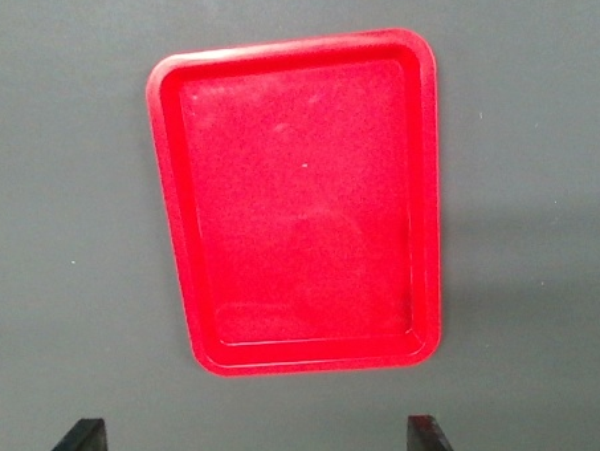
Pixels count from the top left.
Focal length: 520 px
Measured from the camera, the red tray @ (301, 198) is 21 inches away.
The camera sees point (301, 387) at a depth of 23 inches.
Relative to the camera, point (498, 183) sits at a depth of 20 inches.
